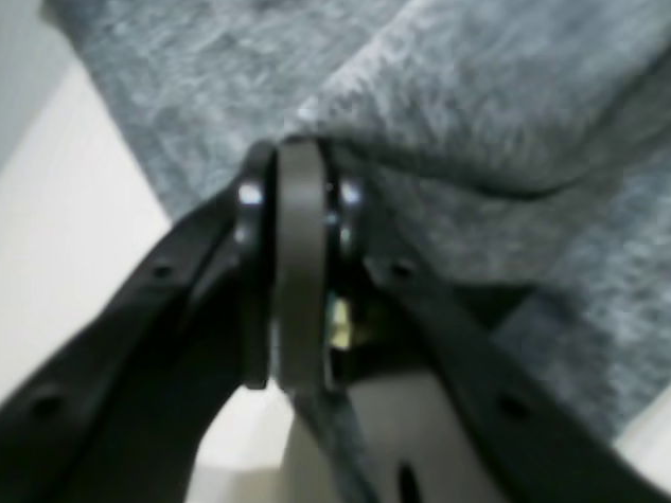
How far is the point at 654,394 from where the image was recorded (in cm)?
12.4

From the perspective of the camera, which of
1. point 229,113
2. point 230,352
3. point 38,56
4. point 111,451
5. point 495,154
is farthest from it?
point 38,56

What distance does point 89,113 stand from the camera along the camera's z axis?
11.26 inches

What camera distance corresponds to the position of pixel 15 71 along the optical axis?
0.35 meters

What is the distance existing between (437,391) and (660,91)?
10.3 centimetres

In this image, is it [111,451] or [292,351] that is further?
[292,351]

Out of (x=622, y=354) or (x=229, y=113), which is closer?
(x=622, y=354)

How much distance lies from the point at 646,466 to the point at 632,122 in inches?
2.93

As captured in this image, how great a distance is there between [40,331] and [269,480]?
15.7 centimetres

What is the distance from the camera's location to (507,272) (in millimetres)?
147

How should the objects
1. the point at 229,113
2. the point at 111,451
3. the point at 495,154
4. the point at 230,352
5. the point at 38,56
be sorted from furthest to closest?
the point at 38,56 → the point at 229,113 → the point at 495,154 → the point at 230,352 → the point at 111,451

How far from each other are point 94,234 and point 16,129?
0.13 metres

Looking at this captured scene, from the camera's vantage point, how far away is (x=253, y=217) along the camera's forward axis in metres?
0.09

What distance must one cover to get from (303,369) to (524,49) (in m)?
0.08

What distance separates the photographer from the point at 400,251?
0.09 m

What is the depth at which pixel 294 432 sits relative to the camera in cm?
17.4

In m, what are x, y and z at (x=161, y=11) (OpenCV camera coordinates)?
(-0.084, -0.116, 0.267)

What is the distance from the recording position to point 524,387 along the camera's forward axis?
0.07 metres

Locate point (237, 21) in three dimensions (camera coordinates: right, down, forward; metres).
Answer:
(-0.041, -0.095, 0.232)

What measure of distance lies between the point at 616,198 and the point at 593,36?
0.04m

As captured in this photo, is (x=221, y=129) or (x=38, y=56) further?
(x=38, y=56)

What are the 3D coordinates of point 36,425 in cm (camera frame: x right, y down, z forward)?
(-3.1, 1.8, 5.8)

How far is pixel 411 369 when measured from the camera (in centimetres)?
7.8
